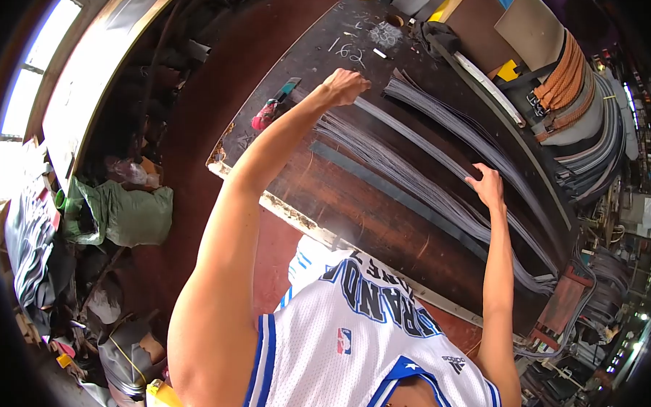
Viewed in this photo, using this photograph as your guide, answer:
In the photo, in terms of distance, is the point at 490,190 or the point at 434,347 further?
the point at 490,190

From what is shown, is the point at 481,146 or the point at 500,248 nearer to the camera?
the point at 500,248

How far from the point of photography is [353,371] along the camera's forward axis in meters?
0.163

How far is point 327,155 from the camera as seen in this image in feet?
1.804

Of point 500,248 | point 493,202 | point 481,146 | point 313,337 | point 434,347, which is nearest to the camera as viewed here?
point 313,337

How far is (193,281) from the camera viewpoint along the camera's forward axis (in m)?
0.173

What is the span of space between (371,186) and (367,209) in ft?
0.199

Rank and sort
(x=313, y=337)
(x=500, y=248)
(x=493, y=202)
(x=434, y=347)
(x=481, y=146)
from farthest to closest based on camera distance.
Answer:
(x=481, y=146), (x=493, y=202), (x=500, y=248), (x=434, y=347), (x=313, y=337)

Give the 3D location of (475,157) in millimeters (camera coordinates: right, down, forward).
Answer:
(467, -146, 575)

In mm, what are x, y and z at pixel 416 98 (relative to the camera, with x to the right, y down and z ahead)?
(243, -283, 517)

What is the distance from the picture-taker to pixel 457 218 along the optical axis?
55.3 centimetres

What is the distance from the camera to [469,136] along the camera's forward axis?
1.728 feet

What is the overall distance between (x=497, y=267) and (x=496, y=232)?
0.089 m

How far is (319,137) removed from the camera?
0.546m

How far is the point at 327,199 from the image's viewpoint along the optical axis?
56.1 centimetres

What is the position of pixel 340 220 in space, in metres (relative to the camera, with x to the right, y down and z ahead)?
(0.037, 0.043, 0.565)

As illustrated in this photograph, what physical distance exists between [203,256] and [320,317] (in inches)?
5.42

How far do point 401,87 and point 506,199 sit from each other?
0.497 metres

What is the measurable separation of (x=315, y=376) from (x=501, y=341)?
30.7cm

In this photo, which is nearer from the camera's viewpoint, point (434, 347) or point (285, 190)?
point (434, 347)

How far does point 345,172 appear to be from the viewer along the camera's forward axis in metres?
0.555

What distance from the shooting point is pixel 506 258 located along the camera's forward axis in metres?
0.347

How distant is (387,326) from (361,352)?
7.4cm
